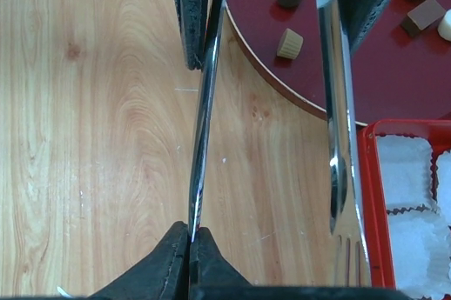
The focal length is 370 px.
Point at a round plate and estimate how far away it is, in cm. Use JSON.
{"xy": [428, 78], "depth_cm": 35.5}
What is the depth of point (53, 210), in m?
0.29
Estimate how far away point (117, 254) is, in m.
0.29
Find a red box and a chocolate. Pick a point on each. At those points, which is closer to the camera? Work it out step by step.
Red box: pixel (447, 135), depth ≈ 31.2 cm
Chocolate: pixel (428, 11), depth ≈ 35.2 cm
Compare the depths: 31.2 < 35.2
Closer: red box
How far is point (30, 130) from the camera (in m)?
0.31
